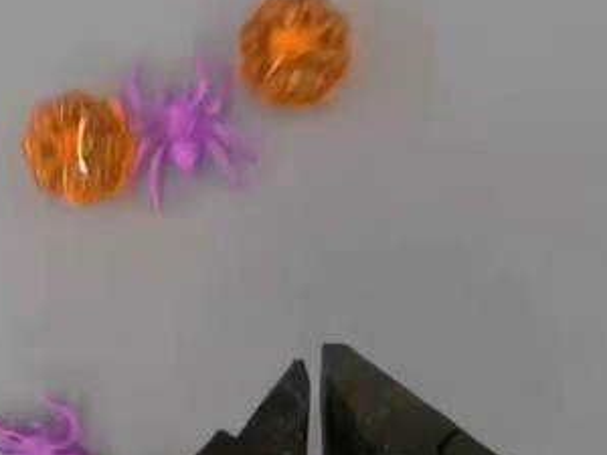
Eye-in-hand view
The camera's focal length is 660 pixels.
Q: From the camera, how far is pixel (249, 453)? Use centimeters. Answer in JSON.
A: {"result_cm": 6.6}
Q: How far would I have to move to get from pixel (342, 9) to the purple spider at (183, 128) in a straight line? Use centimeters. Answer in JSON.
A: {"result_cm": 4.3}
Q: How far apart are pixel (237, 288) and pixel (249, 453) in real space, point to point? Use centimeters. Answer in JSON.
A: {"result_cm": 8.2}
Q: What depth would a depth sensor at the camera report for the purple spider at (183, 128)? Use centimeters. Answer in JSON.
A: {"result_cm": 14.0}
Q: How far would I have to move to get from pixel (367, 286) to pixel (601, 276) in a straight line? Use centimeters. Answer in JSON.
A: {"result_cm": 5.1}
